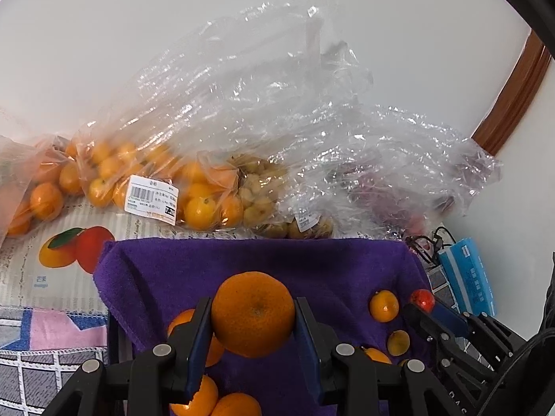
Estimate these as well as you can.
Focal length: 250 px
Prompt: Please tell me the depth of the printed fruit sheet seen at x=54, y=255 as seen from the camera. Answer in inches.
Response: Roughly 6.8 inches.

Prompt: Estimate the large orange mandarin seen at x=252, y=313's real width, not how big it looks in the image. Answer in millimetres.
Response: Approximately 37 millimetres.

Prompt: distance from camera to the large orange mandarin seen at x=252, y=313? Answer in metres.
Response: 0.099 metres from the camera.

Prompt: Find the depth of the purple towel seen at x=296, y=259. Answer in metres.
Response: Somewhere near 0.225 metres.

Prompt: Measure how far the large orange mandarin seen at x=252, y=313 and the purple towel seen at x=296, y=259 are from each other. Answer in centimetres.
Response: Just about 13.3 centimetres.

